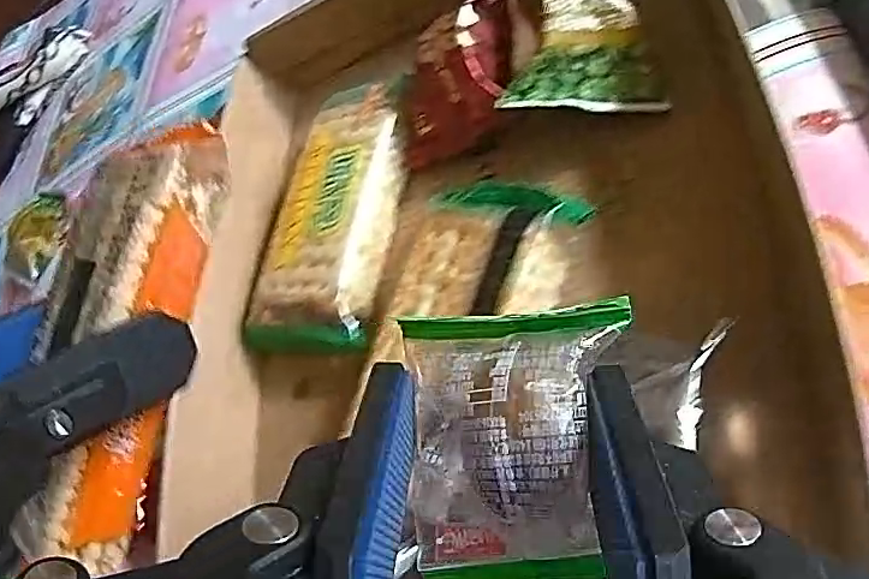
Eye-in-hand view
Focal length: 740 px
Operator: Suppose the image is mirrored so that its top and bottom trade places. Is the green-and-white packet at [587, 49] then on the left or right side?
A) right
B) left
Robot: A
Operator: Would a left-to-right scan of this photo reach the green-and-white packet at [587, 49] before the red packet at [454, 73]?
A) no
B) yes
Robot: A
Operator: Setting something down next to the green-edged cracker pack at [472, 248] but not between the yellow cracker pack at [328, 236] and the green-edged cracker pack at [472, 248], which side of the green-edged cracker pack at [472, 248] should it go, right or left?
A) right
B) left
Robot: A
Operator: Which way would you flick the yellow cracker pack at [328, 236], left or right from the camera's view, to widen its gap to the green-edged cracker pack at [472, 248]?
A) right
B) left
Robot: B
